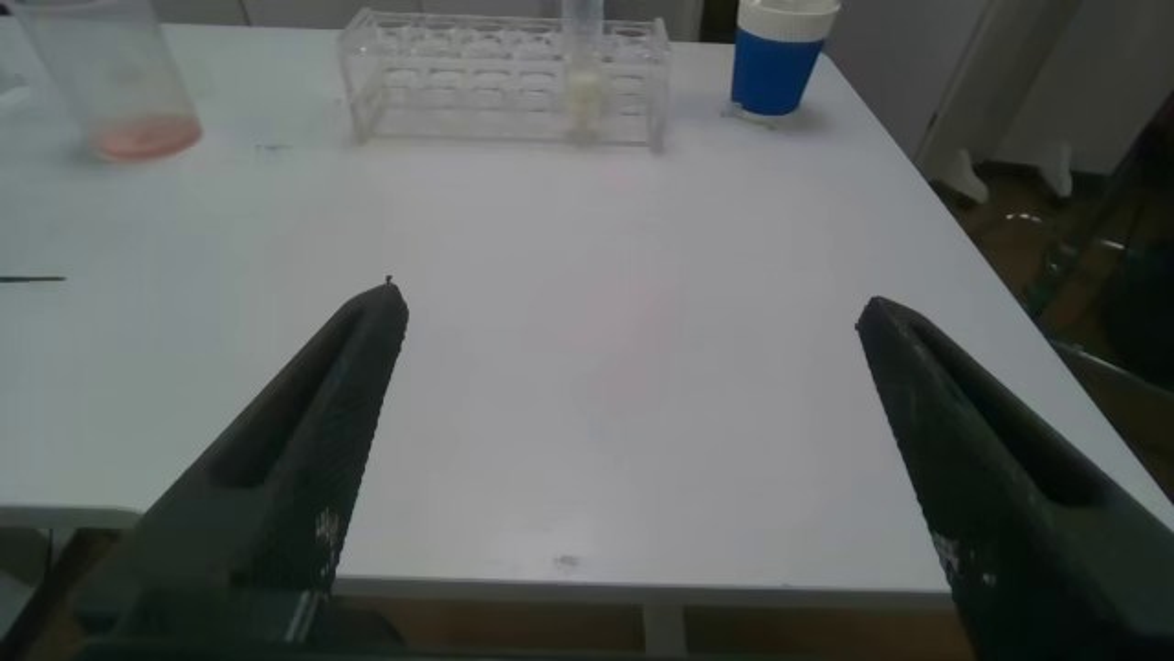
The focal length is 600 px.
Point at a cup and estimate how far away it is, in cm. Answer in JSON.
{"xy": [784, 26], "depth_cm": 44.7}
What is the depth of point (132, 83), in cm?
40.1
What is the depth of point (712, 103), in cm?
52.8
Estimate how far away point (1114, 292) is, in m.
1.272
